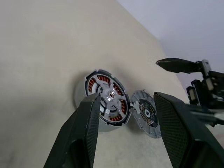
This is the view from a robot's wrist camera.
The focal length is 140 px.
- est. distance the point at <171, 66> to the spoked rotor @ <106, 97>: 4.7 inches.
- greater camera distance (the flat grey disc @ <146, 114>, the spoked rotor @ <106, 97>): The flat grey disc.
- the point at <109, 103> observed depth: 6.8 inches.
